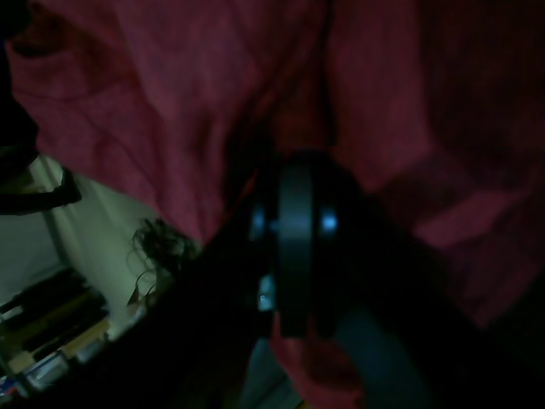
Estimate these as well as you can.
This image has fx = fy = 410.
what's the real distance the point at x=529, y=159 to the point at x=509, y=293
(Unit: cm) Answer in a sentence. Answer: distance from the point at x=529, y=159 to the point at x=509, y=293 is roughly 3.6 cm
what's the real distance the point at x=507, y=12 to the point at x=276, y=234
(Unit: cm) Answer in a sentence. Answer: distance from the point at x=507, y=12 to the point at x=276, y=234 is roughly 6.2 cm
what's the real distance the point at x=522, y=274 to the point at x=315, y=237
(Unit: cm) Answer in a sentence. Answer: distance from the point at x=522, y=274 to the point at x=315, y=237 is roughly 5.3 cm
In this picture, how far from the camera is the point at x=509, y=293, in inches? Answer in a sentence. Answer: The distance between the lens and the point at x=509, y=293 is 3.9 in.
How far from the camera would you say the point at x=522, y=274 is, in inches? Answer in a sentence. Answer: In this image, the depth of the point at x=522, y=274 is roughly 3.7 in.
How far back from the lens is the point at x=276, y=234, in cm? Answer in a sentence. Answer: From the lens, the point at x=276, y=234 is about 8.8 cm away.
